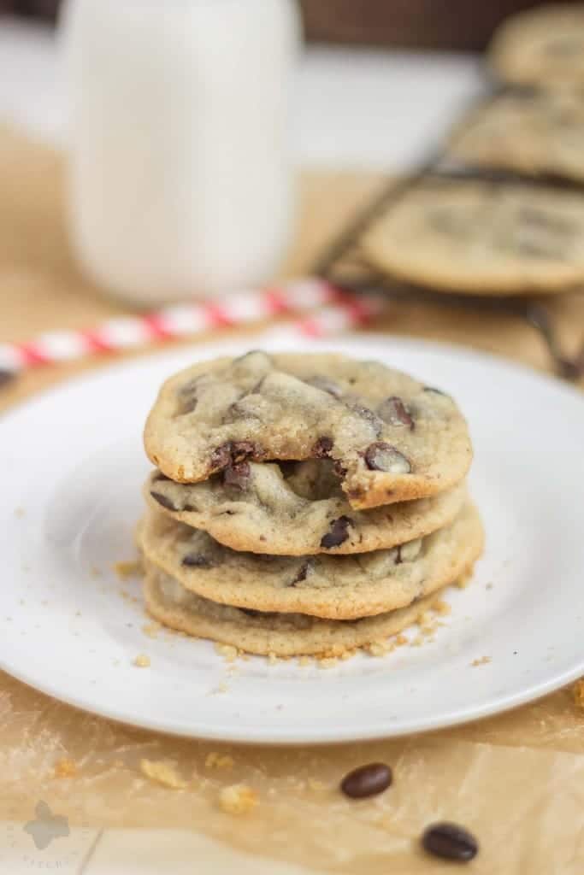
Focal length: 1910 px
<question>The stack of chocolate chip cookie at pixel (303, 503): less than 200 millimeters from camera? Write 1 for yes and 0 for no.</question>
<answer>0</answer>
<question>Need depth of the chocolate chip cookie at pixel (315, 573) from the camera.</question>
<answer>Looking through the camera, the chocolate chip cookie at pixel (315, 573) is about 408 millimeters away.</answer>
<question>depth of the whole coffee bean at pixel (450, 842)</question>
<answer>The camera sees the whole coffee bean at pixel (450, 842) at a depth of 367 millimeters.</answer>
<question>How far off is the top cookie at pixel (310, 425) from whoever took this picture?</question>
<answer>The z-distance from the camera to the top cookie at pixel (310, 425) is 415 millimeters.</answer>
